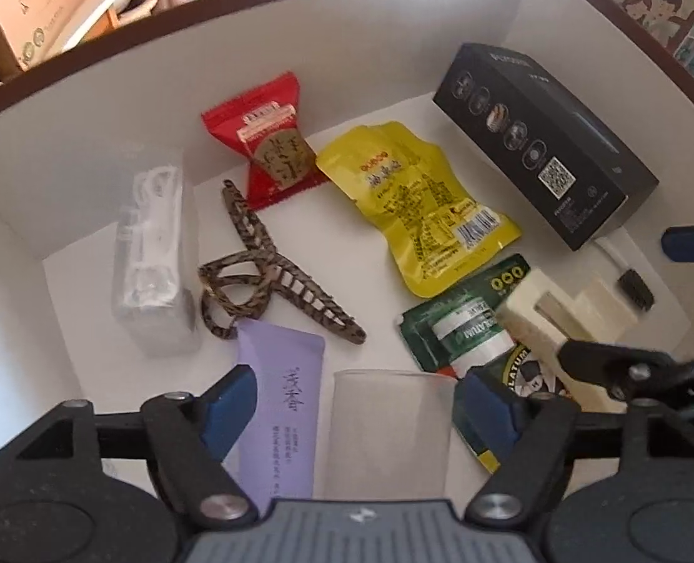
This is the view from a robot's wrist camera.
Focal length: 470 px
> camera to the spot at 164,185 distance pls
Use centimeters. Leave out the unit.
19.9
> Taking depth into account, what's the distance between the spot at 164,185 and the spot at 388,329 (centimeters)? Leave out the unit.
12.9
> How much extra depth does the spot at 263,132 have over the spot at 119,138 (centimeters)? Leave out the unit.
3.0
> does the spot at 670,0 sit further than 10 cm away from the lens
yes
> From the camera's point of view, is the spot at 51,238 more than 10 cm away?
yes
> How far into the scene is the spot at 388,329, counting from the camera (centimeters)? Leave out the unit.
23.2
